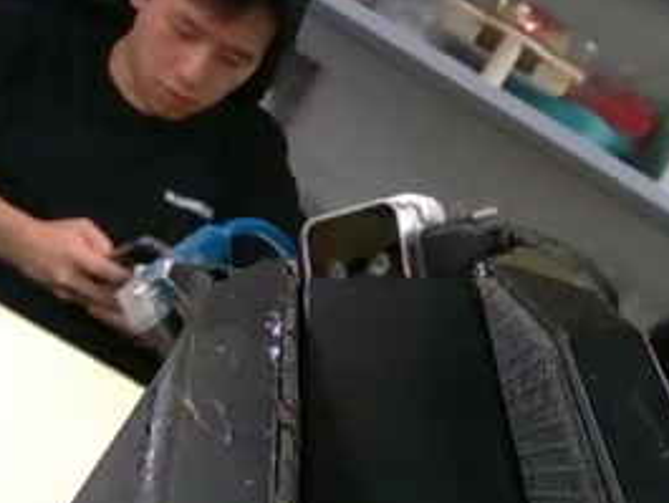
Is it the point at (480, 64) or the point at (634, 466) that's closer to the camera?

point at (634, 466)

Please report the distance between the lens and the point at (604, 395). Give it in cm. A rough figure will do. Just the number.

7

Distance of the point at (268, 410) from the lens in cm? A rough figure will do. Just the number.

7

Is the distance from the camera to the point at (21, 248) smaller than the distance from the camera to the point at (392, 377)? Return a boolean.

false

